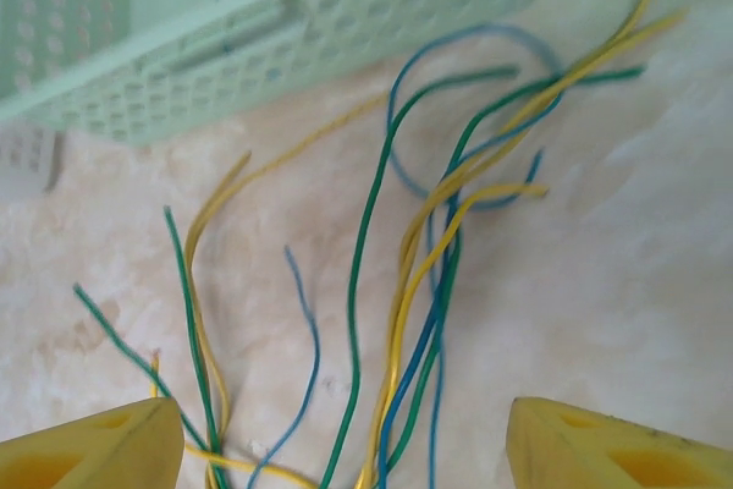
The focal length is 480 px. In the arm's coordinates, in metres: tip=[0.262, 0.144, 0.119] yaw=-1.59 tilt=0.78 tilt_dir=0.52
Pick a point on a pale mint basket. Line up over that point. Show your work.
Pale mint basket: at (343, 1)
Going straight down, the gripper lands at: (469, 376)
Gap right in the image ≈ -0.026 m
Gap up in the image ≈ 0.137 m
Image right, in the arm's axes = (cos(yaw), sin(yaw)) = (cos(-1.59), sin(-1.59)) = (-0.019, -1.000)
Image up, in the arm's axes = (-sin(yaw), cos(yaw)) = (1.000, -0.019)
Move = gap right × image right + gap up × image up = -0.026 × (-0.019, -1.000) + 0.137 × (1.000, -0.019) = (0.137, 0.023) m
New position = tip + move = (0.262, 0.144) + (0.137, 0.023) = (0.399, 0.167) m
Length of the move = √(0.137² + 0.023²) = 0.139 m
Lined up before the move (within 0.02 m)? 0.139 ≥ 0.02, so no
